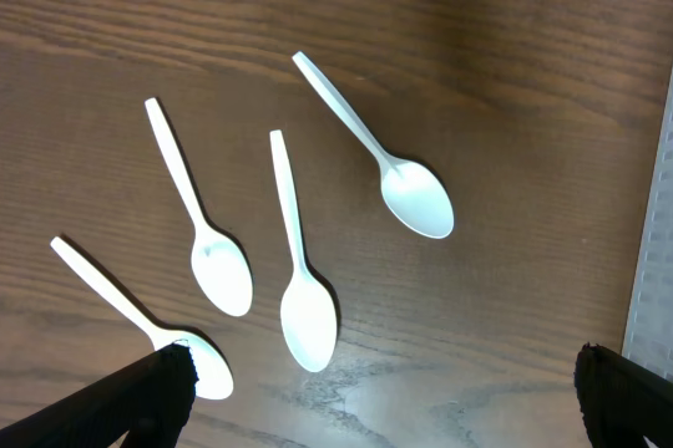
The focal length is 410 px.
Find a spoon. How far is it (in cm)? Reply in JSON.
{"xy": [221, 269], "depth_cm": 28.4}
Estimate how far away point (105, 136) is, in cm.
29.2
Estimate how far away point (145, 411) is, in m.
0.079
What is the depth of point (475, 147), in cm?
28.3
